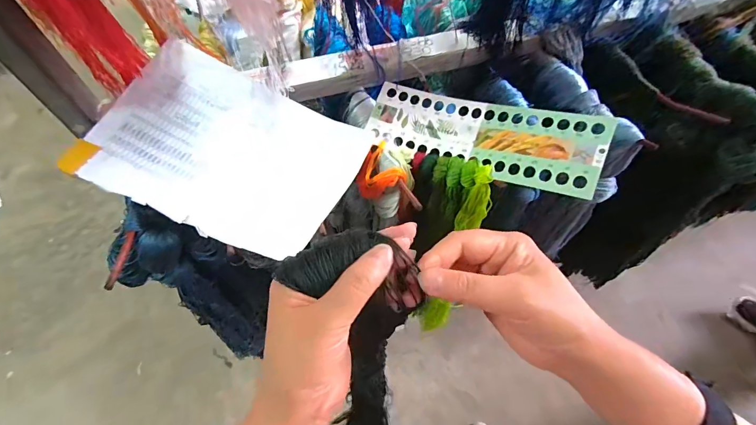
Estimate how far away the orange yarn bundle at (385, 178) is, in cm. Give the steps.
Opposite edges: (360, 195), (402, 168)
Real size ≈ 6.3 cm
Size in the image = √((402 - 360)² + (195 - 168)²) = 50 px
Focal length ≈ 370 px
Depth = focal length × real size / size in the image = 370 × 6.3 / 50 = 46.6 cm
